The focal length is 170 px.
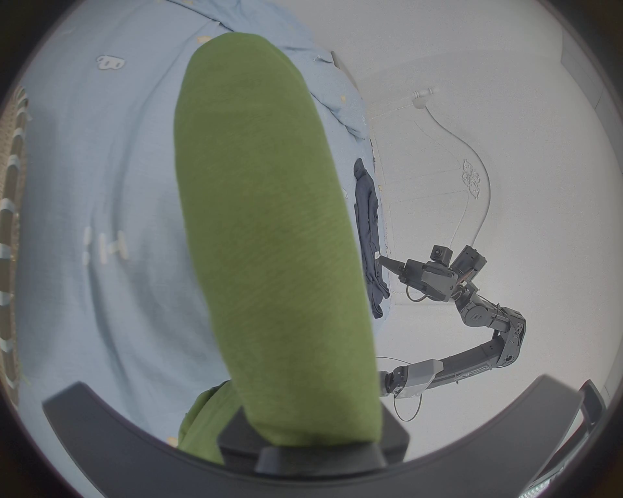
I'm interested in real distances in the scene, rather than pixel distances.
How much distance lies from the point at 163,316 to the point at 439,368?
0.59 metres

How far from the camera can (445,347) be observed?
0.71 m

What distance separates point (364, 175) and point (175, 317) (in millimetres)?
705

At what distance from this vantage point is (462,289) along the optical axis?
26.6 centimetres

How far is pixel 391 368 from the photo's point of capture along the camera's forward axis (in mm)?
889

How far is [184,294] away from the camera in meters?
0.15

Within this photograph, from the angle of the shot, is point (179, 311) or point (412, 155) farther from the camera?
point (412, 155)

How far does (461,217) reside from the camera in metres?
0.70

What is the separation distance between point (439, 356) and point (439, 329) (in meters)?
0.19

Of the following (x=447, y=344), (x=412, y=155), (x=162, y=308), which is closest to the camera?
(x=162, y=308)

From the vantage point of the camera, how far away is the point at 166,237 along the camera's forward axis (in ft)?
0.47

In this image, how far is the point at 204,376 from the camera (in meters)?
0.15

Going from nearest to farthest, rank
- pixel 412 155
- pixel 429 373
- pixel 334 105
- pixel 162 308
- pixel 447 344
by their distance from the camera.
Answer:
1. pixel 162 308
2. pixel 429 373
3. pixel 334 105
4. pixel 447 344
5. pixel 412 155

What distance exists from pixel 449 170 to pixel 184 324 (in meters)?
1.21

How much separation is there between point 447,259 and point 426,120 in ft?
3.61

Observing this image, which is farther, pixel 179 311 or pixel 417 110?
pixel 417 110

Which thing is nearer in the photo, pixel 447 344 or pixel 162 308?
pixel 162 308

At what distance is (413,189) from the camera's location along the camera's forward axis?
2.824 ft

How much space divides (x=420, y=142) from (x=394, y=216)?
1.680 feet

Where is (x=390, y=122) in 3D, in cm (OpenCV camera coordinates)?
(54.5, -87.2, 91.4)

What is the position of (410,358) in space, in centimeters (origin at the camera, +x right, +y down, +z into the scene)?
(61.0, 66.9, 82.6)

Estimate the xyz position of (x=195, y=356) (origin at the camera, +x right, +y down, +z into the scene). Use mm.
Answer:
(-131, 122, 148)

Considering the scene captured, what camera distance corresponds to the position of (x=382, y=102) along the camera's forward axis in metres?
0.93
